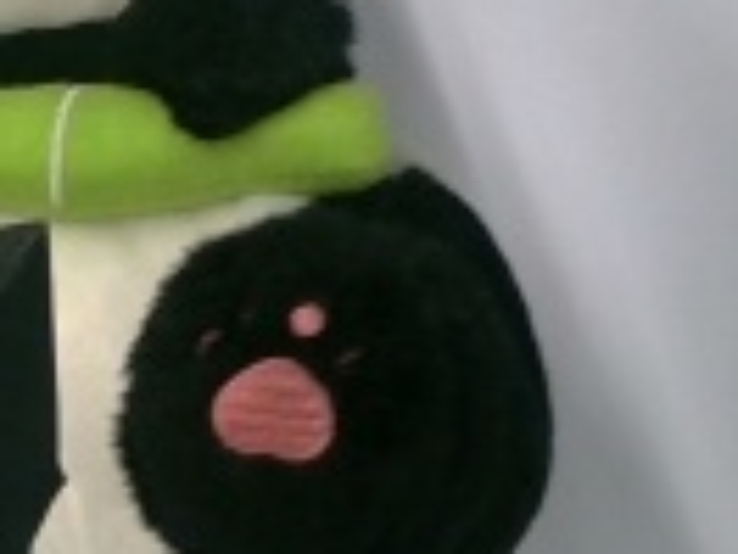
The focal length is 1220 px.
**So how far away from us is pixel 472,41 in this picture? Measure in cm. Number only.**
29.4

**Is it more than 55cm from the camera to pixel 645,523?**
No.

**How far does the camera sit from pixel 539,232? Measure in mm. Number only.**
275

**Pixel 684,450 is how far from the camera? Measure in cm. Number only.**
25.4

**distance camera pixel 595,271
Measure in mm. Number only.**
270

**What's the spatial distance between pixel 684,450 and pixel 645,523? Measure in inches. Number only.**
0.7

